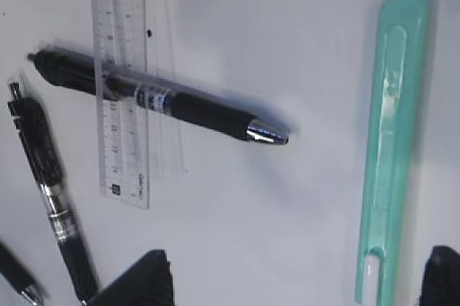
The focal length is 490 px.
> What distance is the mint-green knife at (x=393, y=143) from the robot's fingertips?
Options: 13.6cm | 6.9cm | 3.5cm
6.9cm
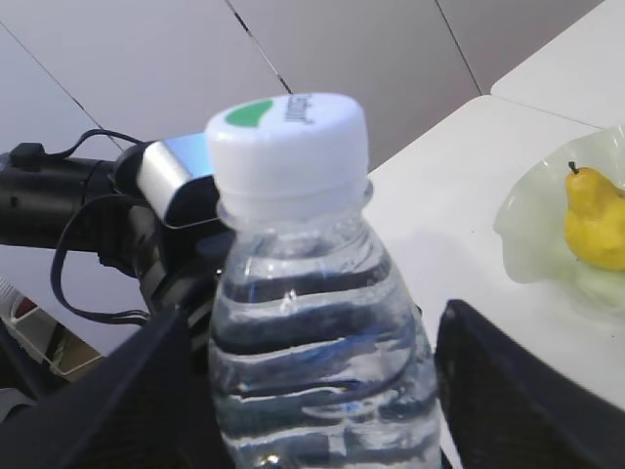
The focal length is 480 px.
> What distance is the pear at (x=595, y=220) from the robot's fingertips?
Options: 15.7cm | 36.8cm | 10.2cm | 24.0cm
36.8cm
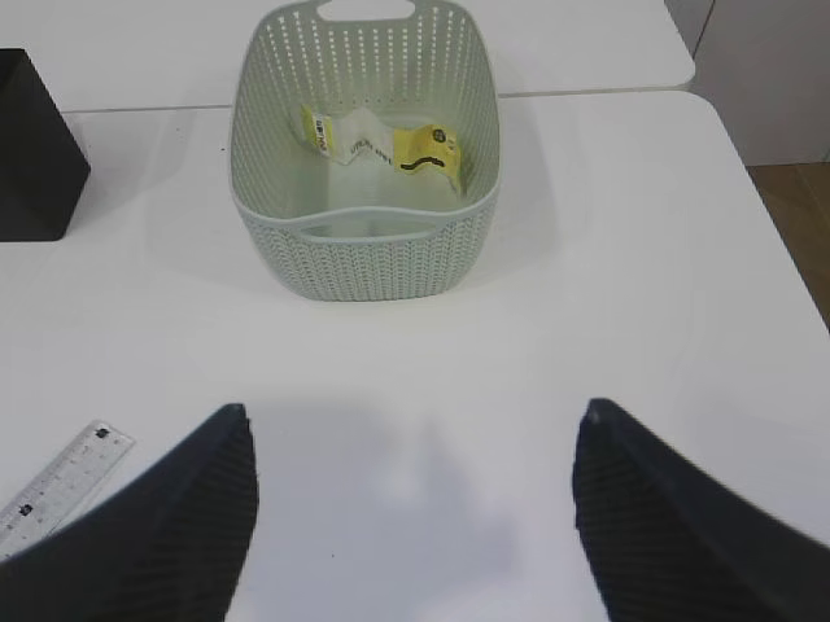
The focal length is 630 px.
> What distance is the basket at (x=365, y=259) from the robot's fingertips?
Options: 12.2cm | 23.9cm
23.9cm
